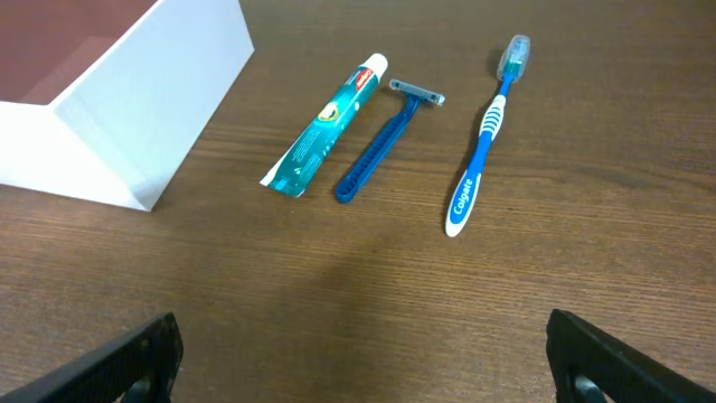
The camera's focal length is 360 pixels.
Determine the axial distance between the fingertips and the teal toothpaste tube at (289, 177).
about 0.159 metres
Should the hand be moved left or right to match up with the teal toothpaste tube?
left
